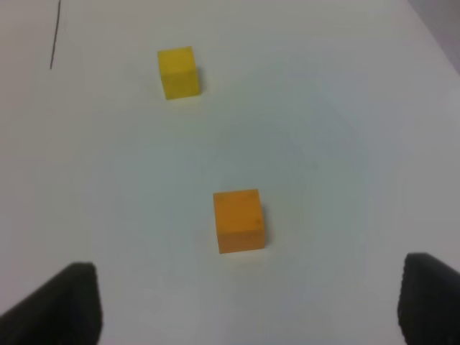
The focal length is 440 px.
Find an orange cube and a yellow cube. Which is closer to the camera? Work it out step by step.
Orange cube: pixel (239, 220), depth ≈ 35.9 cm
Yellow cube: pixel (178, 72), depth ≈ 46.8 cm
Depths: 35.9 < 46.8
Closer: orange cube
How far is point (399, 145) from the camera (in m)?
0.454
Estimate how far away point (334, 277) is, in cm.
36.6
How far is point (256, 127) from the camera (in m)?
0.470
